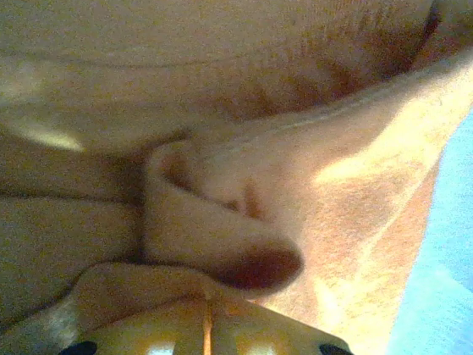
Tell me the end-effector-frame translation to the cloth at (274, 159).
right: 2.2 cm, up: 3.2 cm and forward: 3.2 cm
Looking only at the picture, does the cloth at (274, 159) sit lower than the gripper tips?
no
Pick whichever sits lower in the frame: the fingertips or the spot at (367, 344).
the spot at (367, 344)
